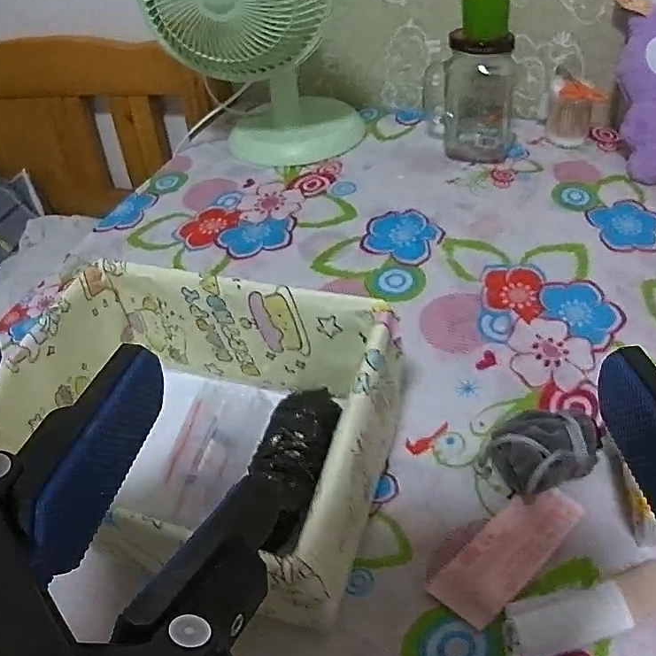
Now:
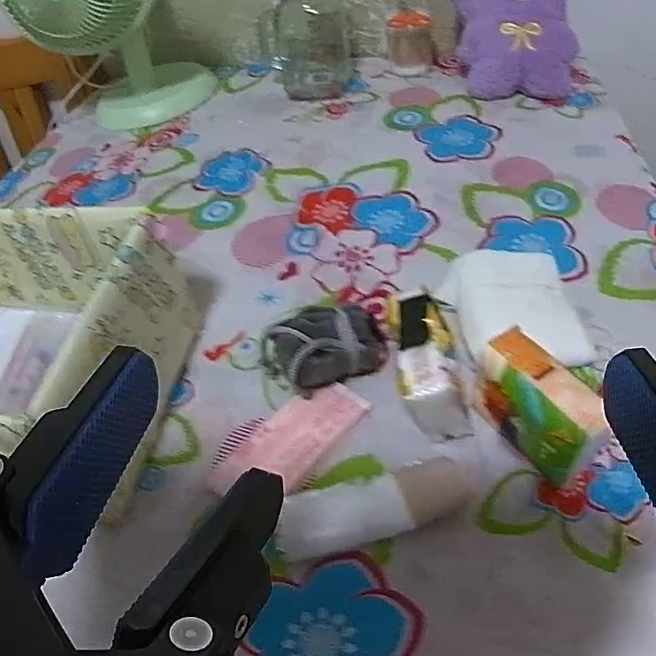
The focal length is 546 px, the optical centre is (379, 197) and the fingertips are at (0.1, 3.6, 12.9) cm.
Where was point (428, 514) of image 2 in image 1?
[643, 615]
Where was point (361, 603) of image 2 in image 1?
out of view
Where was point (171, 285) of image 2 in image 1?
[394, 382]
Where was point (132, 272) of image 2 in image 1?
[378, 378]
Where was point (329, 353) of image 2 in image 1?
[563, 464]
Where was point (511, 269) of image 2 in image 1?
out of view
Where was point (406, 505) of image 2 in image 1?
[627, 608]
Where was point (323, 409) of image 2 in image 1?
[544, 514]
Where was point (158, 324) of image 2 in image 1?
[384, 426]
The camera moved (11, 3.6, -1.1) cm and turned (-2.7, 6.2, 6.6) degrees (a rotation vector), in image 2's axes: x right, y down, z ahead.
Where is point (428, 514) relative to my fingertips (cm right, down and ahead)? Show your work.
In image 1: (643, 615)
Lens distortion: too large to triangulate
Estimated depth ~ 22.2 cm
Right of the camera ~ 2.3 cm
Down from the camera ~ 14.7 cm
From the fingertips = (right, down, depth) - fingertips = (2.3, 14.7, 22.2) - (0.1, 3.6, 12.9) = (2.2, 11.1, 9.3) cm
Between the fingers? no
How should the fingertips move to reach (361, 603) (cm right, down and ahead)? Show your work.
In image 1: out of view, so can't triangulate
Estimated depth ~ 19.2 cm
Right of the camera ~ -0.8 cm
Down from the camera ~ 17.9 cm
From the fingertips = (right, down, depth) - fingertips = (-0.8, 17.9, 19.2) - (0.1, 3.6, 12.9) = (-0.9, 14.3, 6.3) cm
Between the fingers? no
